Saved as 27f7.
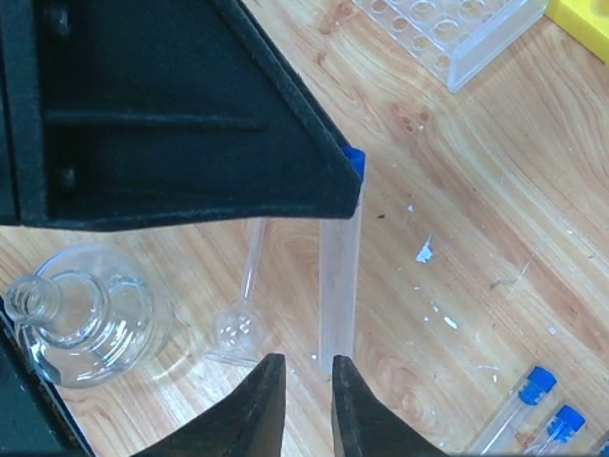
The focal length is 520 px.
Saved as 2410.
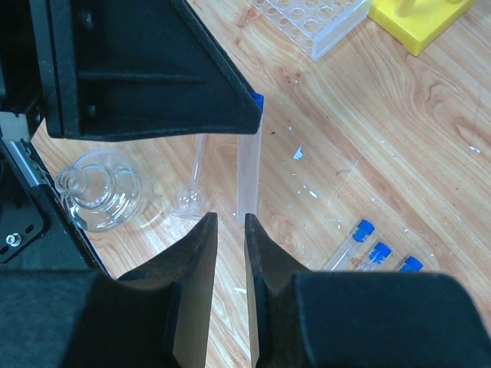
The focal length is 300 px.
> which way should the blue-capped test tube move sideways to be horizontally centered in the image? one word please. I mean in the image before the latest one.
left
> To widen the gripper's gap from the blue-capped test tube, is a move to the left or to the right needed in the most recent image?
left
